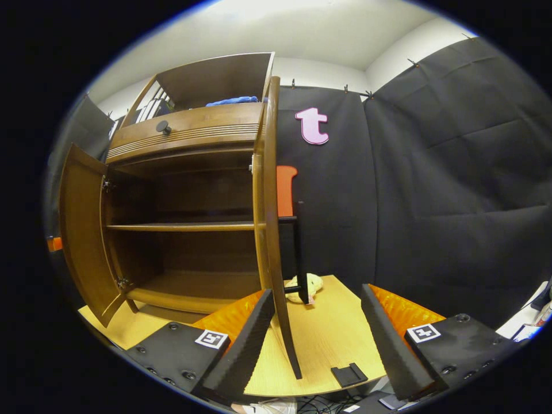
Which is closest to the camera between the pale plush toy at pixel column 315, row 284 and the bare shelf at pixel column 184, row 227?
the bare shelf
Tell me which of the point at column 378, row 208 and the point at column 406, row 238 sits nearer to the lens.
the point at column 406, row 238
How far off is the point at column 357, row 291 from whoever took this picture, in m?
~0.977 m
For the point at column 309, row 244 and the point at column 444, row 302, which is farther from the camera?
the point at column 309, row 244
How far from the camera would you say the point at column 456, row 277 is, in m?
~0.425 m
